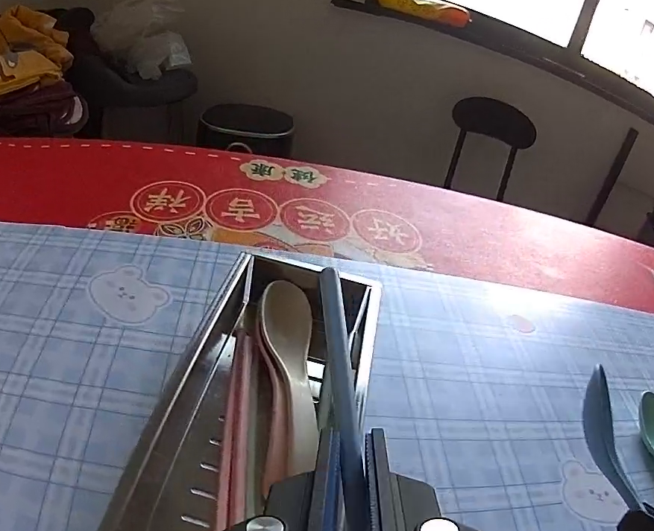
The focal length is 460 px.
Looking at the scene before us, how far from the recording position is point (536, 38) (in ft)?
3.990

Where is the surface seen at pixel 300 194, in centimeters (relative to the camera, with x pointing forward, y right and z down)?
(49.0, -2.9, -7.7)

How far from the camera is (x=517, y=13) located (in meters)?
1.204

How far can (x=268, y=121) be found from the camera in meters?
1.096

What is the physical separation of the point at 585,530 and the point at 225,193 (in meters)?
0.429

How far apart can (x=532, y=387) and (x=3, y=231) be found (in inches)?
18.40

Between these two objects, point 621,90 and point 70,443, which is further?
point 621,90

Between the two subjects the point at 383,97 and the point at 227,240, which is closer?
the point at 227,240

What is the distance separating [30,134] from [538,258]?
77.0 cm

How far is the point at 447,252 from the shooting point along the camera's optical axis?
1.492 feet

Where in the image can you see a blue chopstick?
(342, 364)

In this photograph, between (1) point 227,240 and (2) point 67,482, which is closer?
(2) point 67,482

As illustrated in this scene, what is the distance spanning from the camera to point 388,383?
0.292 meters

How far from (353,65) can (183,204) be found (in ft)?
2.945

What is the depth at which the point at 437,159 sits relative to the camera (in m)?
1.318

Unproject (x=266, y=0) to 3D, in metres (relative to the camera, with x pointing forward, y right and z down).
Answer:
(1.043, -0.161, -0.693)

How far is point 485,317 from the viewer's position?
375 millimetres

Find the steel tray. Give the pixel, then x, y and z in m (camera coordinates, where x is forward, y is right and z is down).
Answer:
(174, 423), at (0.209, -0.076, 0.076)

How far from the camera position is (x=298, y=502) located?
0.085 m
